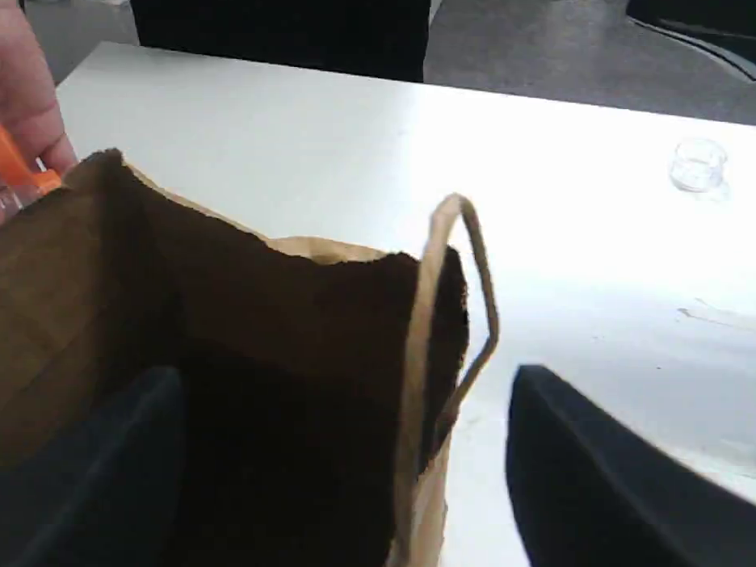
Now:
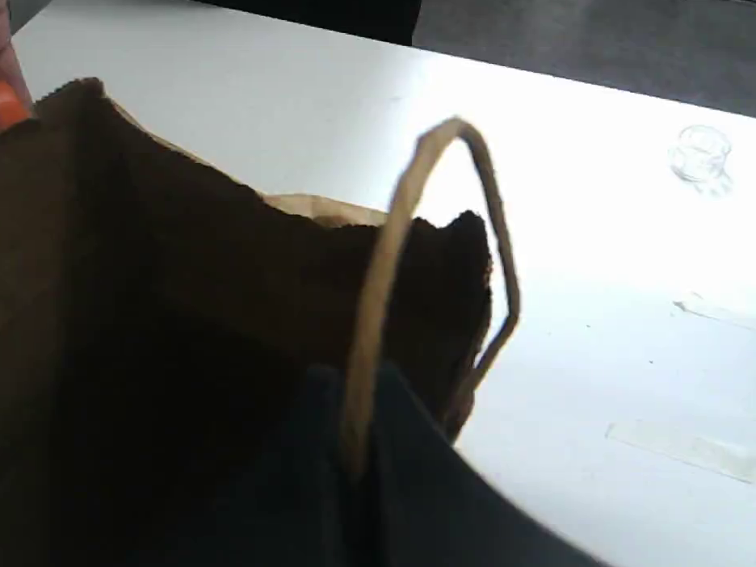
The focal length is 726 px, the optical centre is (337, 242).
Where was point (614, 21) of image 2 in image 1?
[628, 36]
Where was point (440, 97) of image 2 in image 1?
[446, 129]
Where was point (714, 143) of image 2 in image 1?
[711, 154]
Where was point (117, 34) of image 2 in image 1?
[142, 92]
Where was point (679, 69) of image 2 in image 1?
[697, 79]
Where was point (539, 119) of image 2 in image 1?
[541, 143]
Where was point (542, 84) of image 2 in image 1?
[543, 109]
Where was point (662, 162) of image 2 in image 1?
[663, 176]
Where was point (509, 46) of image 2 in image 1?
[524, 69]
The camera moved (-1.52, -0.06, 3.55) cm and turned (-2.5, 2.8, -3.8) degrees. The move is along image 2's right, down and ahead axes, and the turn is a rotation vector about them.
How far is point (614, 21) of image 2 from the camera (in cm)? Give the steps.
In image 1: (628, 36)
Lens distortion: small
Corrected for the turn = (628, 36) rotated by (2.5, -2.8, 3.8) degrees = (605, 24)
Parallax in x = 605 - 614 = -9 px, too small to triangulate
Depth ≈ 224.4 cm
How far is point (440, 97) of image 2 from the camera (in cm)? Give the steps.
In image 1: (446, 129)
Lens distortion: small
Corrected for the turn = (446, 129) rotated by (2.5, -2.8, 3.8) degrees = (419, 103)
Parallax in x = 419 - 440 = -21 px
Pixels from centre = 419 - 337 = 82 px
Depth = (focal length × move right - pixels from centre × move ahead) / parallax = (726 × (-1.52) - 82 × 3.55) / (-21) = (-1103.52 - 291.1) / (-21) = -1394.62 / (-21) = 66.4 cm
